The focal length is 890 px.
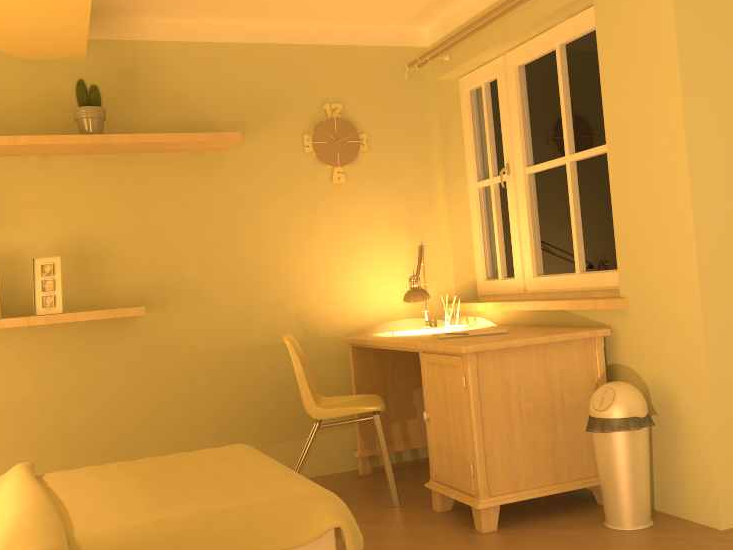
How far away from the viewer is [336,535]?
253cm

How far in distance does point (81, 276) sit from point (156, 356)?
1.74ft

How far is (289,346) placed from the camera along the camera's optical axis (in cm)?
398

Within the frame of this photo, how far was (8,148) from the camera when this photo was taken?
4.02 meters

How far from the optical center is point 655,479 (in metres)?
3.45

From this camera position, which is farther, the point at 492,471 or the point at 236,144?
the point at 236,144

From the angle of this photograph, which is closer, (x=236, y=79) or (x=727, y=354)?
(x=727, y=354)

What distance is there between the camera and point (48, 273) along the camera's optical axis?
407 centimetres

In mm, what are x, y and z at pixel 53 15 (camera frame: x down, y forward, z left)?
(-1026, 3535, 1236)

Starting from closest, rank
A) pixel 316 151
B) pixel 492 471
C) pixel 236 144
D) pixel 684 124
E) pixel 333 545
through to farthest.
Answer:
1. pixel 333 545
2. pixel 684 124
3. pixel 492 471
4. pixel 236 144
5. pixel 316 151

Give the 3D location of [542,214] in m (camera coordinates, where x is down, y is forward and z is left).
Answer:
(-0.30, 4.34, -0.87)

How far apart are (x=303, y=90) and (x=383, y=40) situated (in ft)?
1.85

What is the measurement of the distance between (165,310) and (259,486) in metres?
2.03

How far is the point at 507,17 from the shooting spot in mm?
4211

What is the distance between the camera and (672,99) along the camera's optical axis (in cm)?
320

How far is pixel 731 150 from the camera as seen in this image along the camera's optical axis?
3.22 meters

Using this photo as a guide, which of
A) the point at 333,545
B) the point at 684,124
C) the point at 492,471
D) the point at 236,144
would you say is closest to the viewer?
the point at 333,545

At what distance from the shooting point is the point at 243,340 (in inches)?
180

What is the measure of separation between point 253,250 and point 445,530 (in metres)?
1.84

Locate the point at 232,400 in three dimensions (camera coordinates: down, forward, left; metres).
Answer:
(0.64, 4.55, 0.68)

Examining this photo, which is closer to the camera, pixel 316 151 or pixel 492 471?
pixel 492 471

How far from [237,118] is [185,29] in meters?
0.51

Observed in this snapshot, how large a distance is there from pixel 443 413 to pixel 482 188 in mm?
1671
